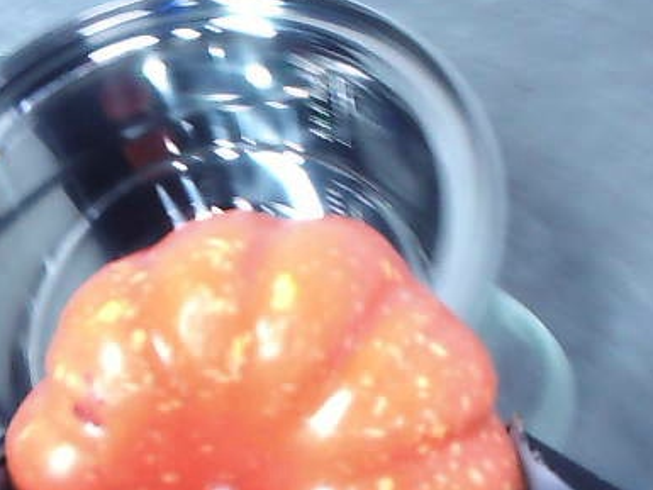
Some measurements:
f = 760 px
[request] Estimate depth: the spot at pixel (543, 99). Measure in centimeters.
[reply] 47.3 centimeters
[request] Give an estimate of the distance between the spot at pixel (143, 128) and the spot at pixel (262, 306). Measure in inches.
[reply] 11.8 inches
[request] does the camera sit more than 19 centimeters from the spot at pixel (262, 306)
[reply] Nope
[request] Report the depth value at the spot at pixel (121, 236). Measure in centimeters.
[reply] 40.2 centimeters
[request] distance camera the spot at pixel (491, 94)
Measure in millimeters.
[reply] 480 millimeters
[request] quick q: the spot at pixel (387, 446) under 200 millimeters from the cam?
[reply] Yep
